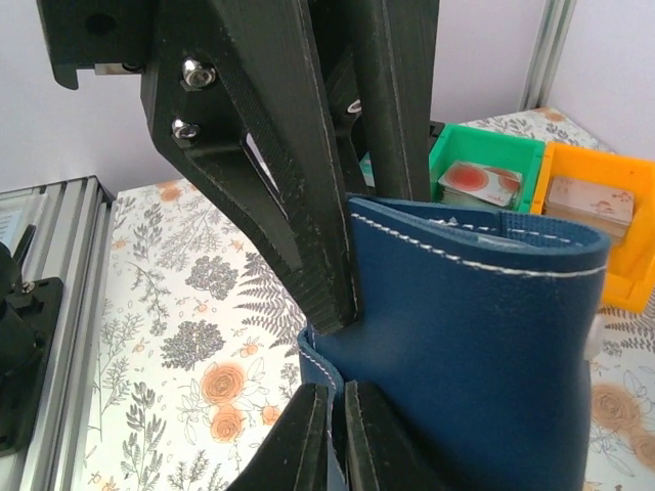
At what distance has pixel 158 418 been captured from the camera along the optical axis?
388mm

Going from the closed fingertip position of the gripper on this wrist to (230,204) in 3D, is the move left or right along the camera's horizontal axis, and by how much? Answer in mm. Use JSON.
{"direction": "left", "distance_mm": 28}

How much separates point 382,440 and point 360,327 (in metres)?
0.03

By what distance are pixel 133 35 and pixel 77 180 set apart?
643 millimetres

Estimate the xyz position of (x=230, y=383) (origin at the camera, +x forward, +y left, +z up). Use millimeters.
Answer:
(407, 90, -128)

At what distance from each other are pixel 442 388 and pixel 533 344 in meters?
0.02

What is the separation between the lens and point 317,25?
0.10 metres

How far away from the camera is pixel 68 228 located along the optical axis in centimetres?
57.8

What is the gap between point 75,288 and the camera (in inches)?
19.80

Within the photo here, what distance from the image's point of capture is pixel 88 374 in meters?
0.42

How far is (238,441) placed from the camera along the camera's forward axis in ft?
1.21

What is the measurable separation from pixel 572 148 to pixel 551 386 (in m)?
0.52

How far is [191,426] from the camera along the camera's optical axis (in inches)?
14.97

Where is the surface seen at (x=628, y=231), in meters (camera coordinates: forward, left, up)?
(0.471, -0.329, 0.015)

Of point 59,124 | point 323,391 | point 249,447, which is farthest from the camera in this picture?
point 59,124

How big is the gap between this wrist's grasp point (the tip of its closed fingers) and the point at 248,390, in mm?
331

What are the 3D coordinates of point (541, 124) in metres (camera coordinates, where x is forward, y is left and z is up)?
(0.689, -0.340, 0.192)

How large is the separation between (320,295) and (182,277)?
44.8cm

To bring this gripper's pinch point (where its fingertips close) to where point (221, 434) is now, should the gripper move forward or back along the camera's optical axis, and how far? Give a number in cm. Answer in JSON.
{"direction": "forward", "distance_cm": 27.8}

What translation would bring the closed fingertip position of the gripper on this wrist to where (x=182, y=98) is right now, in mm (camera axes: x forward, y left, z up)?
(7, 37, 69)

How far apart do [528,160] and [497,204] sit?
7.3cm

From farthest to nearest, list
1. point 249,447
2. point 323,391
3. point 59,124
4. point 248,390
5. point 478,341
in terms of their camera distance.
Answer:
point 59,124
point 248,390
point 249,447
point 323,391
point 478,341

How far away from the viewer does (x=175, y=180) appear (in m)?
0.69

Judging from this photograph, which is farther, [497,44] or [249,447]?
[497,44]

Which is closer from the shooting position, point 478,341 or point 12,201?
point 478,341

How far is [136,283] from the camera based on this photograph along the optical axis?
1.661ft
